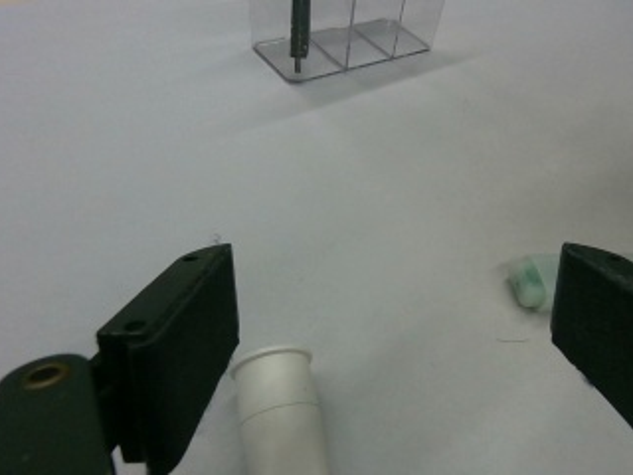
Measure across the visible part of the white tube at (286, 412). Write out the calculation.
Actual size ≈ 2.3 cm
Endpoints: (239, 420), (319, 407)
Size in pixels = √((319 - 239)² + (420 - 407)²) = 81 px
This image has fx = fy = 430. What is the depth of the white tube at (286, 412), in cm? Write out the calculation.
Depth = focal length · actual size / size in pixels = 430 · 2.3 / 81 = 12.2 cm
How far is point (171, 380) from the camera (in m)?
0.066
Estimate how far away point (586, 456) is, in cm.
14.6
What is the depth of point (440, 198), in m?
0.223
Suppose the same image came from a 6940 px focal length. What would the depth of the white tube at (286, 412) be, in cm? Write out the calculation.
Depth = focal length · actual size / size in pixels = 6940 · 2.3 / 81 = 197.1 cm
